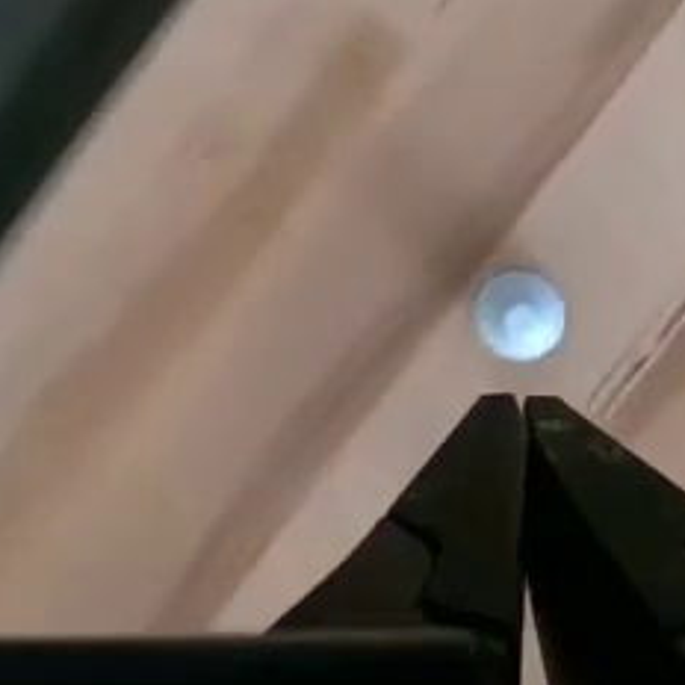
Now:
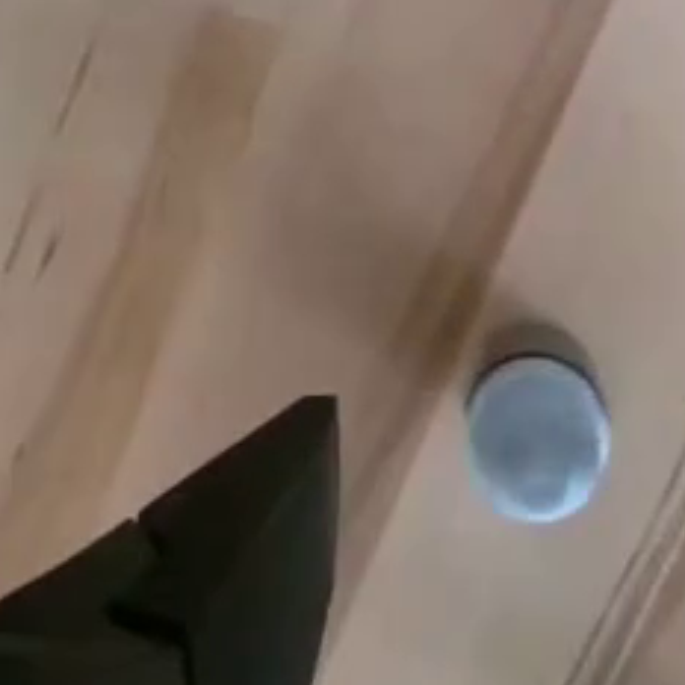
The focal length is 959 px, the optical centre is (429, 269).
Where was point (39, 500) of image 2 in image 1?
[161, 311]
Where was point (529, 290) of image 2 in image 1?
[530, 247]
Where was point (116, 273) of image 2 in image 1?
[259, 169]
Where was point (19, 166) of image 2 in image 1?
[214, 84]
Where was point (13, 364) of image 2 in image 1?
[170, 214]
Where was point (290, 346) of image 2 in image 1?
[363, 246]
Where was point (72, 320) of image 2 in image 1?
[220, 193]
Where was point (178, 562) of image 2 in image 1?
on the gripper
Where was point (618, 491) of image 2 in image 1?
[557, 396]
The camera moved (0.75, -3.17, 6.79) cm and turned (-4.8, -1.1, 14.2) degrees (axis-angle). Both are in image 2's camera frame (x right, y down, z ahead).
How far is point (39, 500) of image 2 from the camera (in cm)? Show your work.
Match in image 1: (161, 311)
Lens distortion: small
With the camera's turn undone = (161, 311) rotated by (4.8, 1.1, -14.2) degrees = (190, 293)
Disparity in y = 293 - 500 = -207 px
Pixels from centre = 293 - 269 = 24 px
Depth = (focal length · move down - pixels from centre · move ahead) / disparity = (959 · (-3.17) - 24 · 6.79) / (-207) = (-3040.03 - 162.96) / (-207) = -3202.99 / (-207) = 15.5 cm
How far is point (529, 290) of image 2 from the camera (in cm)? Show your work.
Match in image 1: (530, 247)
Lens distortion: small
With the camera's turn undone = (530, 247) rotated by (4.8, 1.1, -14.2) degrees = (531, 140)
Disparity in y = 140 - 290 = -150 px
Pixels from centre = 140 - 269 = -129 px
Depth = (focal length · move down - pixels from centre · move ahead) / disparity = (959 · (-3.17) - (-129) · 6.79) / (-150) = (-3040.03 - (-875.91)) / (-150) = -2164.12 / (-150) = 14.4 cm
